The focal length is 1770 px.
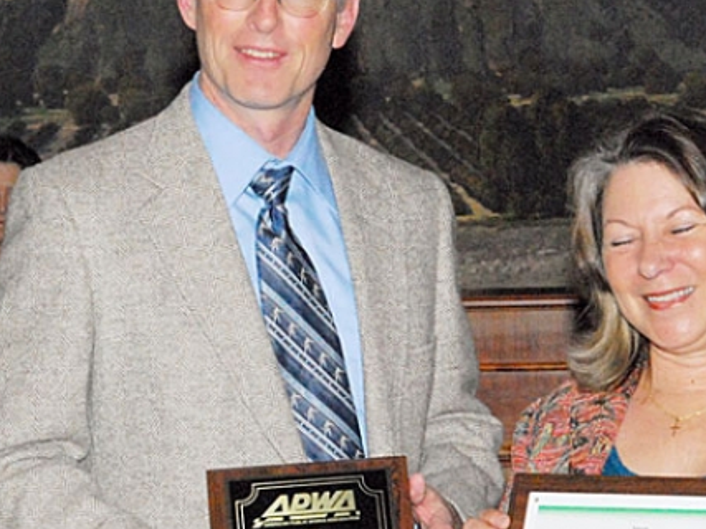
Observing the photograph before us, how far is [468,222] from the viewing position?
27.1 ft

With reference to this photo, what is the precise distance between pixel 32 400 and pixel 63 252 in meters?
0.17

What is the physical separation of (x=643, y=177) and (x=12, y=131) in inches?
257

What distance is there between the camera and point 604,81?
8.38 m

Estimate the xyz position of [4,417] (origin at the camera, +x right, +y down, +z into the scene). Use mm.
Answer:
(-379, 166, 1893)

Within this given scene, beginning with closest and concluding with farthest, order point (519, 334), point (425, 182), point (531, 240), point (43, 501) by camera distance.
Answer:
point (43, 501) < point (425, 182) < point (519, 334) < point (531, 240)

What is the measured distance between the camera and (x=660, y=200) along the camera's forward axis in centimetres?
215

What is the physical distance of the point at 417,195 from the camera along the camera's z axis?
219cm

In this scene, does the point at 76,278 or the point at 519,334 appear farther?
the point at 519,334

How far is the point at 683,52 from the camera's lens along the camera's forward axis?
27.5 feet

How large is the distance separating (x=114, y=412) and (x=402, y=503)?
0.33 meters

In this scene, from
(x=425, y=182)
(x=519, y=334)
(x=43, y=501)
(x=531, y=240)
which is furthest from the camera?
(x=531, y=240)

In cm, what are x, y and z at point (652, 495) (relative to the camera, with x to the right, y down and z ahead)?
(33, 25, 195)

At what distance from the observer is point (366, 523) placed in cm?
187

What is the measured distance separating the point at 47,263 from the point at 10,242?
0.07 metres

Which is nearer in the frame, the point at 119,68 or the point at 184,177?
the point at 184,177

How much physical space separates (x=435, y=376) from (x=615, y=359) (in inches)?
9.8

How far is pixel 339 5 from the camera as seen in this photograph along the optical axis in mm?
2067

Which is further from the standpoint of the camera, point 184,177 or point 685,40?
point 685,40

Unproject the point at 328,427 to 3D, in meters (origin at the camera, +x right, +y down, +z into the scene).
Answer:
(-0.03, 0.18, 1.99)

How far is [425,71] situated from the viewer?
8.38 meters

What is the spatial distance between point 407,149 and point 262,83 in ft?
20.7

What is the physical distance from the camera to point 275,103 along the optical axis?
2017mm
